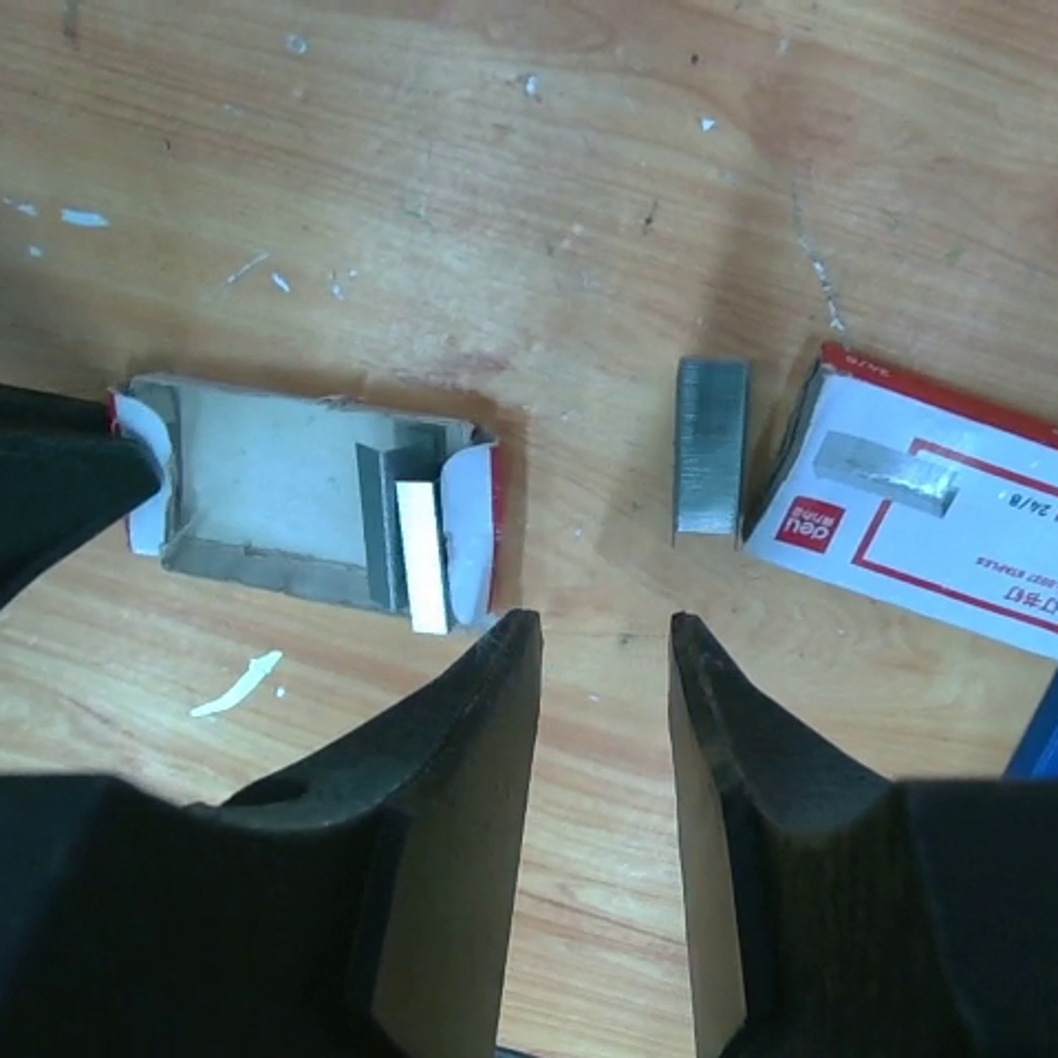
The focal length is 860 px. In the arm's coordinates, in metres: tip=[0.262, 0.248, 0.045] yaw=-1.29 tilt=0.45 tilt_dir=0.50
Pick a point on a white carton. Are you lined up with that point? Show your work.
White carton: pixel (922, 497)
Going straight down, the gripper lands at: (624, 555)
Gap right in the image ≈ 0.054 m
Gap up in the image ≈ 0.022 m
Image right, in the arm's axes = (cos(yaw), sin(yaw)) = (cos(-1.29), sin(-1.29)) = (0.277, -0.961)
Image up, in the arm's axes = (-sin(yaw), cos(yaw)) = (0.961, 0.277)
Move = gap right × image right + gap up × image up = 0.054 × (0.277, -0.961) + 0.022 × (0.961, 0.277) = (0.036, -0.046) m
Goal = tip + move = (0.262, 0.248) + (0.036, -0.046) = (0.298, 0.202) m
Distance to move = √(0.036² + (-0.046)²) = 0.058 m
Lined up (within 0.02 m)? 0.058 ≥ 0.02, so no
